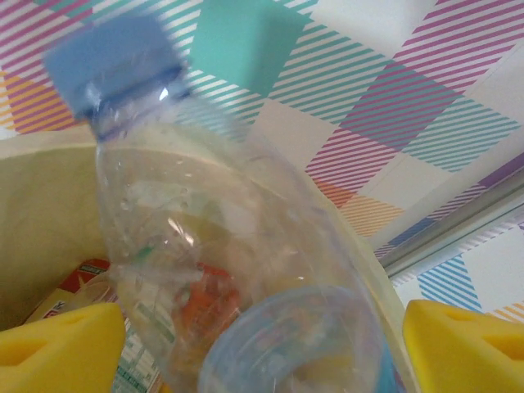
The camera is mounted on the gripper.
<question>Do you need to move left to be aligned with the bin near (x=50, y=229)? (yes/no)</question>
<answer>yes</answer>
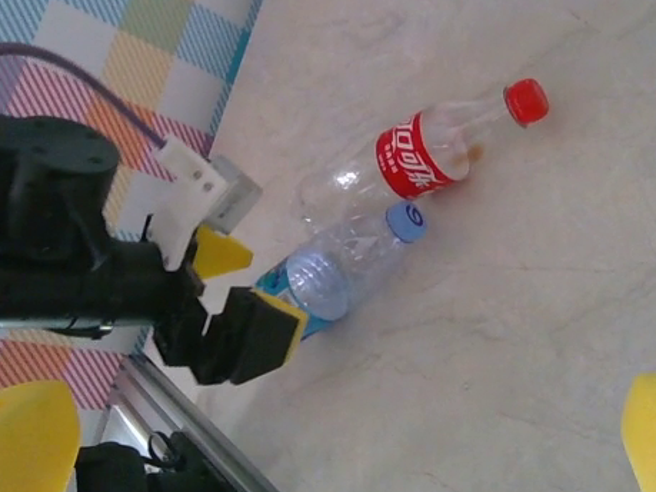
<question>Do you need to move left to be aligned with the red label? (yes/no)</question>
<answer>no</answer>
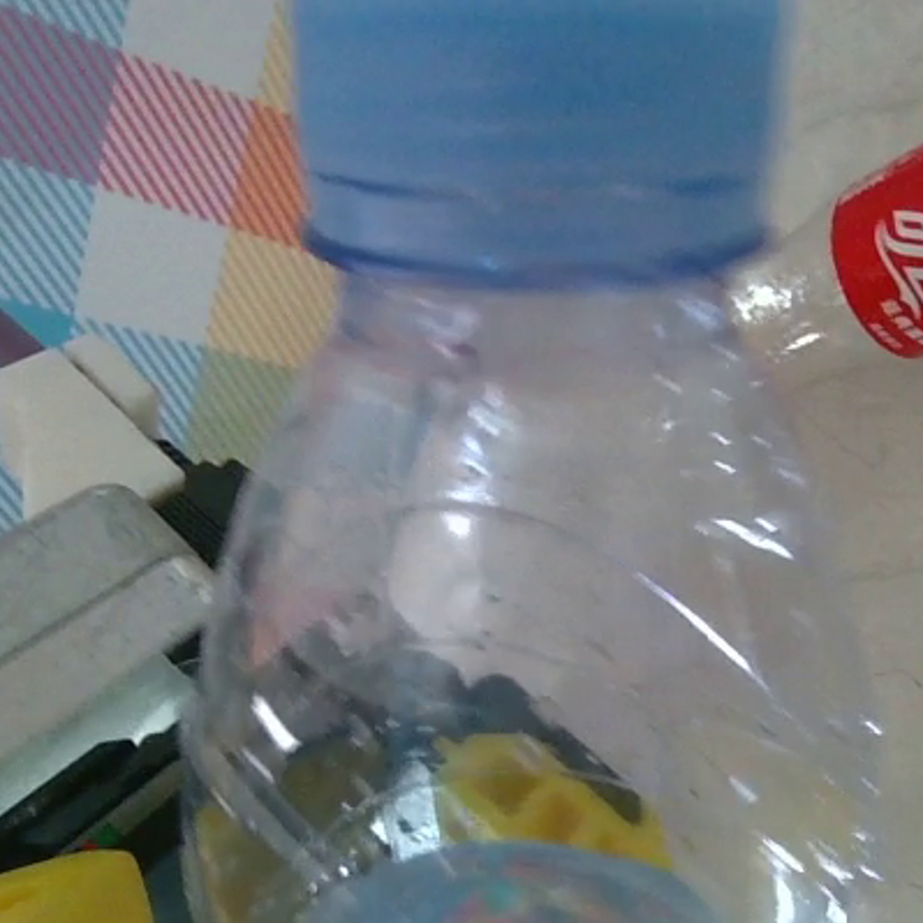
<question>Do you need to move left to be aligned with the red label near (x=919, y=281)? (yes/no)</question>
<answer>no</answer>
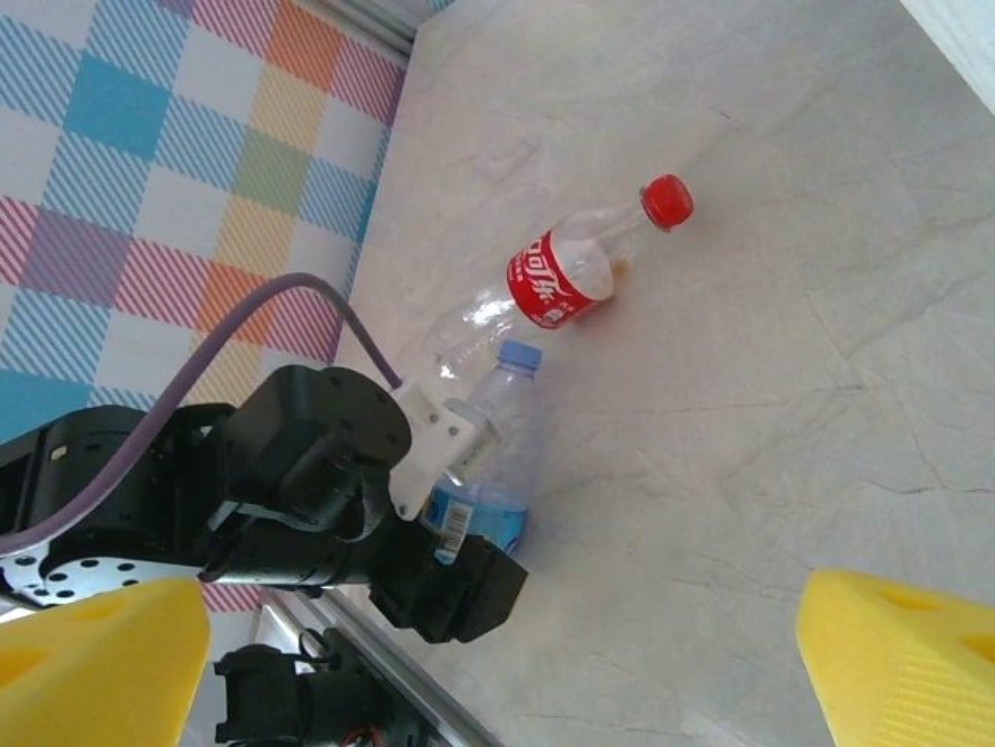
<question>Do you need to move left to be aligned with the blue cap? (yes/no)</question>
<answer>no</answer>
